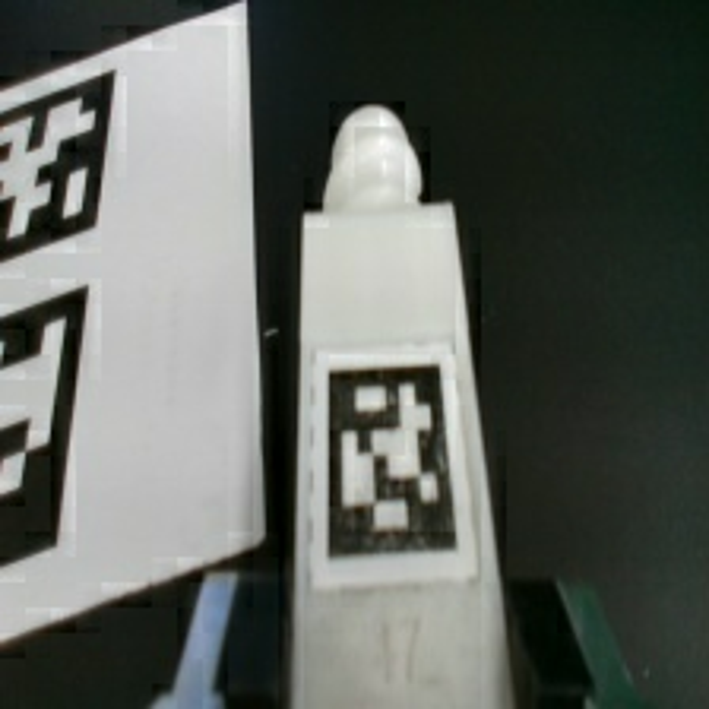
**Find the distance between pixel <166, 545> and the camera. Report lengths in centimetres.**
11.4

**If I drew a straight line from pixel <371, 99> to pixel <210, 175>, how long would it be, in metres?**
0.054

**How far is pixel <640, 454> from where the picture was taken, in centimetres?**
10.9

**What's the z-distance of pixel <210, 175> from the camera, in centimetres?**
15.9

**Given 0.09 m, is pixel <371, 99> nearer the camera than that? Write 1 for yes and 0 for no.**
0

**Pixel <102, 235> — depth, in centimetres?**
15.4

